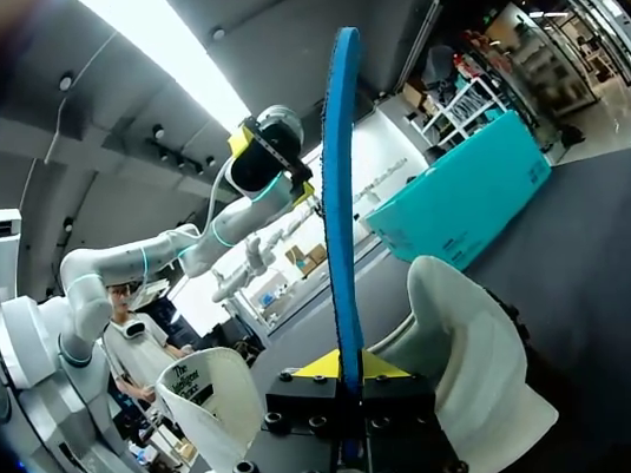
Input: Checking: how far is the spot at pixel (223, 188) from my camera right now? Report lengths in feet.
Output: 14.8 feet
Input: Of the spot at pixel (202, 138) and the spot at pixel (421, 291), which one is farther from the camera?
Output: the spot at pixel (202, 138)
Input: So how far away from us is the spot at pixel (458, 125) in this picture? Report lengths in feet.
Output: 10.5 feet
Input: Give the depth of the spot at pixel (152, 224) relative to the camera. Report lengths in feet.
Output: 13.5 feet
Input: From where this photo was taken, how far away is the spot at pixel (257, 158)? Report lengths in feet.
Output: 1.2 feet
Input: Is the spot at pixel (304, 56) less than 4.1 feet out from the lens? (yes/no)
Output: no
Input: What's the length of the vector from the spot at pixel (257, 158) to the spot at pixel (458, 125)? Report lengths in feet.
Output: 13.3 feet
